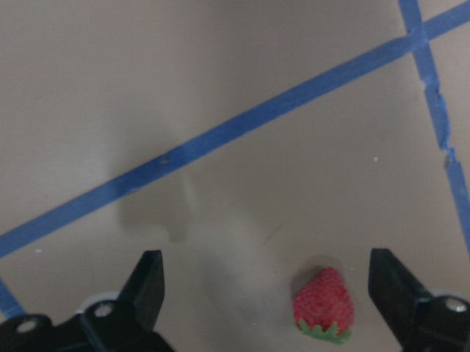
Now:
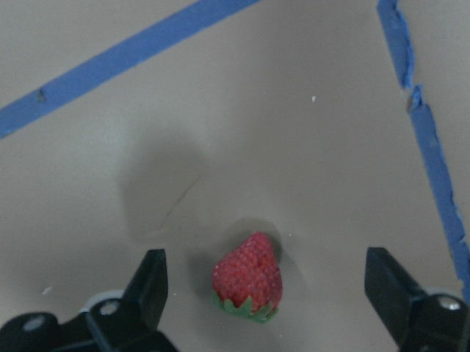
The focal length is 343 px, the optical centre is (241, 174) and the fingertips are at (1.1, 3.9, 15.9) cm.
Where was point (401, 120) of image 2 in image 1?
[439, 174]
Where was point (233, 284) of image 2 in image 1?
[319, 313]
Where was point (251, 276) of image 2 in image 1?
[335, 305]
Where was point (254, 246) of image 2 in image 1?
[331, 280]
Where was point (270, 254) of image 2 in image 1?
[344, 285]
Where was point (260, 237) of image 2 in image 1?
[333, 272]
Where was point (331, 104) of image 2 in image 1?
[388, 163]
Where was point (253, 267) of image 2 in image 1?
[335, 298]
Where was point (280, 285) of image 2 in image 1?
[353, 311]
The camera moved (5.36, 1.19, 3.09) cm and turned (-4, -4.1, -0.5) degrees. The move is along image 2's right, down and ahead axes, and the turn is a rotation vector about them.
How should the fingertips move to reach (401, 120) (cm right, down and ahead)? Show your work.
Match in image 1: (439, 174)
Lens distortion: small
Corrected for the turn = (439, 174) rotated by (4, 4.1, 0.5) degrees = (474, 151)
Parallax in x = 474 − 401 = 73 px
Pixels from centre = 474 − 241 = 233 px
Depth = (focal length × move right − pixels from centre × move ahead) / parallax = (343 × 5.36 − 233 × 3.09) / 73 = (1838.48 − 719.97) / 73 = 1118.51 / 73 = 15.3 cm
Right of the camera = (x − centre x) × depth / focal length = (401 − 241) × 15.3 / 343 = 7.1 cm
Down from the camera = (y − centre y) × depth / focal length = (120 − 174) × 15.3 / 343 = -2.4 cm
Offset = (right, down, depth) − fingertips = (7.1, -2.4, 15.3) − (1.1, 3.9, 15.9) = (6.0, -6.3, -0.6) cm
Between the fingers? no
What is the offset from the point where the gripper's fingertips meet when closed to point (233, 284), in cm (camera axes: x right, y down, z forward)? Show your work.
Match in image 1: (319, 313)
Lens distortion: small
Corrected for the turn = (319, 313) rotated by (4, 4.1, 0.5) degrees = (342, 289)
Parallax in x = 342 − 233 = 109 px
Pixels from centre = 342 − 241 = 101 px
Depth = (focal length × move right − pixels from centre × move ahead) / parallax = (343 × 5.36 − 101 × 3.09) / 109 = (1838.48 − 312.09) / 109 = 1526.39 / 109 = 14.0 cm
Right of the camera = (x − centre x) × depth / focal length = (233 − 241) × 14.0 / 343 = -0.3 cm
Down from the camera = (y − centre y) × depth / focal length = (284 − 174) × 14.0 / 343 = 4.5 cm
Offset = (right, down, depth) − fingertips = (-0.3, 4.5, 14.0) − (1.1, 3.9, 15.9) = (-1.4, 0.6, -1.9) cm
Between the fingers? yes
